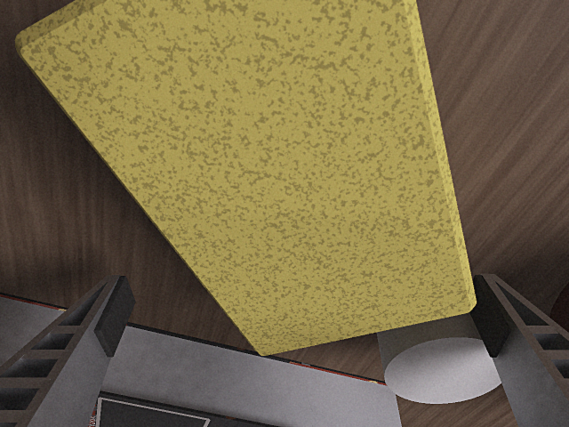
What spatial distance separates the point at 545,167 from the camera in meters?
0.109

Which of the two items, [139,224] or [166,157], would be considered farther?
[139,224]

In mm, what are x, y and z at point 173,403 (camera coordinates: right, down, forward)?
(-41, 71, 143)

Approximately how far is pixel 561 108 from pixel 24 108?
0.465 feet

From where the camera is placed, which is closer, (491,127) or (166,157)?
(166,157)

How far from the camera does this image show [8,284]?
0.149m

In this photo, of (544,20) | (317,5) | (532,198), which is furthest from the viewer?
(532,198)

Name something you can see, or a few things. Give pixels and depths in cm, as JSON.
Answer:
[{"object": "sponge", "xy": [273, 153], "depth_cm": 7.0}, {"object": "cap", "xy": [437, 361], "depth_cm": 12.2}]

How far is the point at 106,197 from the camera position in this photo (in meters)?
0.121

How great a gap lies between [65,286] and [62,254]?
0.059ft

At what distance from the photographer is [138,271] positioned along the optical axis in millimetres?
142

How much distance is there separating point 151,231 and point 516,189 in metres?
0.115

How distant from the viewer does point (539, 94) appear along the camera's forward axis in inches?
3.79

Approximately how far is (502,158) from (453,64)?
3.2cm

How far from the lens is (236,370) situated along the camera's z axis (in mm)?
161

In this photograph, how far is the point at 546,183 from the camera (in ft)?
0.367

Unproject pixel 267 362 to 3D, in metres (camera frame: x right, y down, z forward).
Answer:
(-0.008, 0.065, 0.169)

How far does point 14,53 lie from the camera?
0.096 meters
